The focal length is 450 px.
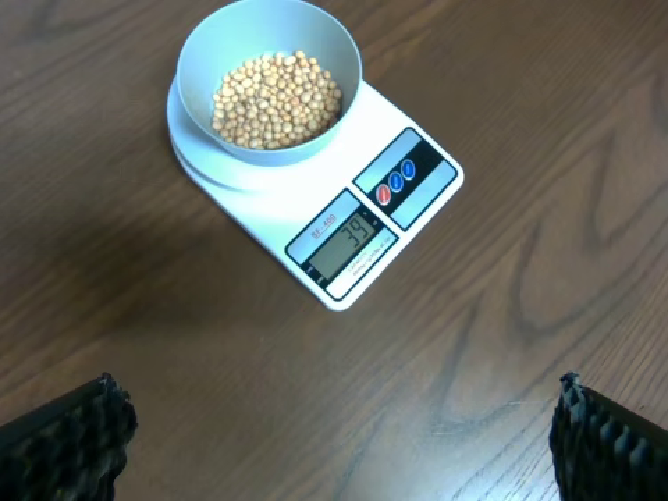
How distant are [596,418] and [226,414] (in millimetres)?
274

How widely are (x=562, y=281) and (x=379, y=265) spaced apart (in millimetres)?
147

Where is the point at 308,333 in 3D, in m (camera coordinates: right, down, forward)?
(-0.019, 0.060, 0.331)

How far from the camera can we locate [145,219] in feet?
1.155

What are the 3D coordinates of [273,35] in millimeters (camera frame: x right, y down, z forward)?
(-44, -158, 332)

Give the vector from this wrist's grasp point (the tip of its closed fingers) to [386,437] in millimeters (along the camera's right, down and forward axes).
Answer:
(35, 96, 217)

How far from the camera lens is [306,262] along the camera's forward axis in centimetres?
32.6

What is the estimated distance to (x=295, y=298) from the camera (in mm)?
338

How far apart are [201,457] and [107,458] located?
0.778ft

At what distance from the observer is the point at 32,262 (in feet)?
1.115

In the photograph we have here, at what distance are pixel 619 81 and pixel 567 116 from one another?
68 mm

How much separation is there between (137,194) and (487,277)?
28.1 centimetres

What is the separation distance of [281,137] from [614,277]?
27.9cm

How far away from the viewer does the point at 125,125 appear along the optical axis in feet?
1.227

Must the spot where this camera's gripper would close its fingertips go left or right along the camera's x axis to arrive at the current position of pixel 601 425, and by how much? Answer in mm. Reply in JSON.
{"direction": "right", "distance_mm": 48}

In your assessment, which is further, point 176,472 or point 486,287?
point 486,287

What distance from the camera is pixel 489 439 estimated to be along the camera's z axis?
0.314 meters

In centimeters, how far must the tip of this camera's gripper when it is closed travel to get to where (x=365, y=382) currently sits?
23.6

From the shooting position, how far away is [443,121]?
0.384m

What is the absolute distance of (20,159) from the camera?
36.3cm

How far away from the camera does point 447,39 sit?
16.09 inches

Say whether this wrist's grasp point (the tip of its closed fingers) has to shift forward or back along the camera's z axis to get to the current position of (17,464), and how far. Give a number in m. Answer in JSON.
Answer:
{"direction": "back", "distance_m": 0.027}

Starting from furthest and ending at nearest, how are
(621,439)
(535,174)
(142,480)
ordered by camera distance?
(535,174) → (142,480) → (621,439)

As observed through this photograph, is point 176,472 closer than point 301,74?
Yes

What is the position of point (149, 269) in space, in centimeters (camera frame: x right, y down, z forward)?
(-13.8, 1.4, 34.1)

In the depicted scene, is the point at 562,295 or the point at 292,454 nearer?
the point at 292,454

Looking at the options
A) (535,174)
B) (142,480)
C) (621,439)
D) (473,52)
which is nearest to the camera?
(621,439)
